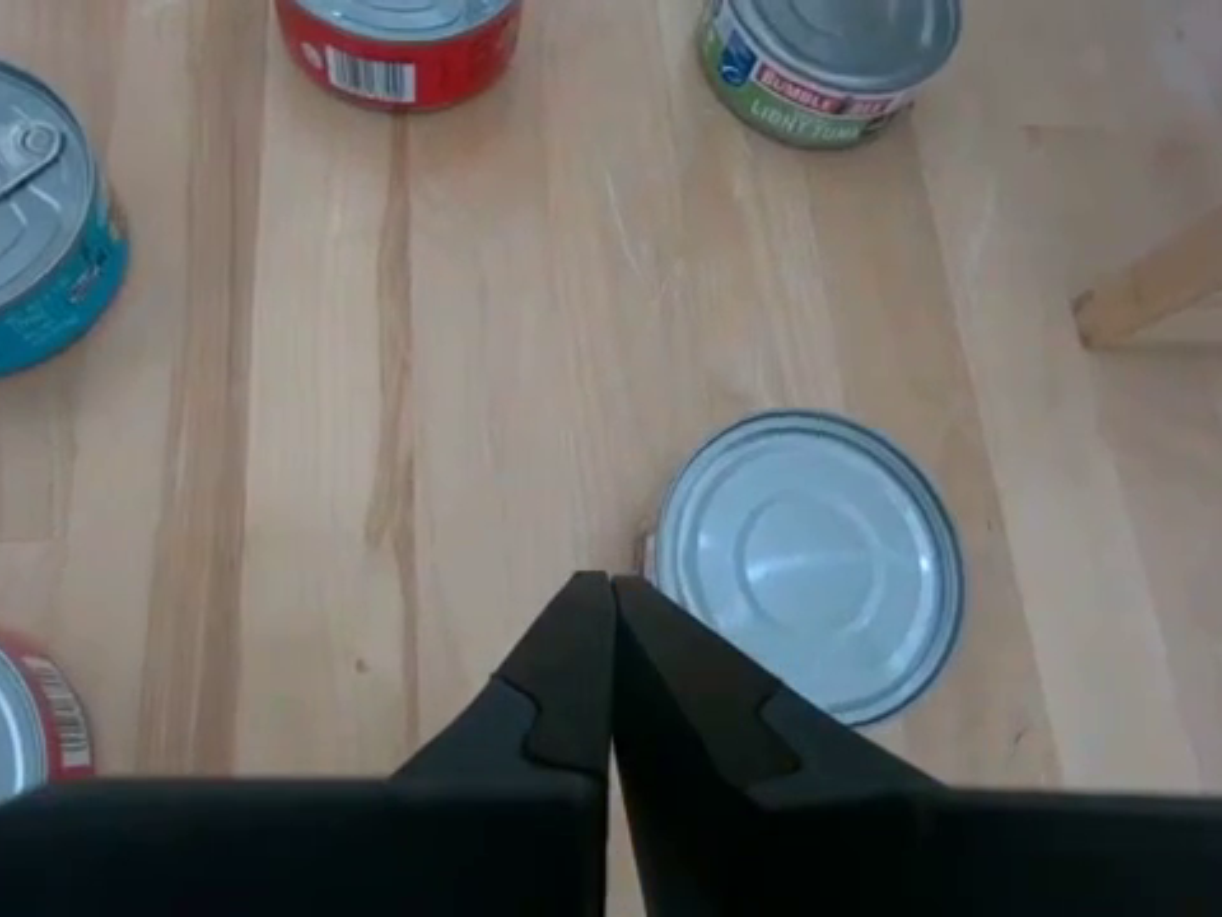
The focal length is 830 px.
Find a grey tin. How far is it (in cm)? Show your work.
Location: (808, 559)
Edges: (696, 457), (951, 647)
Size in pixels = √((951 − 696)² + (647 − 457)²) = 318 px
Actual size ≈ 8.2 cm
Distance = focal length × actual size ÷ size in pixels = 830 × 8.2 ÷ 318 = 21.4 cm
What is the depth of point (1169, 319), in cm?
27.2
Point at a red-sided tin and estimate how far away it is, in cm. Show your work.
Location: (408, 54)
Edges: (294, 56), (510, 56)
Size in pixels = 510 − 294 = 216 px
Actual size ≈ 7.1 cm
Distance = focal length × actual size ÷ size in pixels = 830 × 7.1 ÷ 216 = 27.3 cm
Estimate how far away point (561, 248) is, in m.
0.27
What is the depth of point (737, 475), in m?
0.22
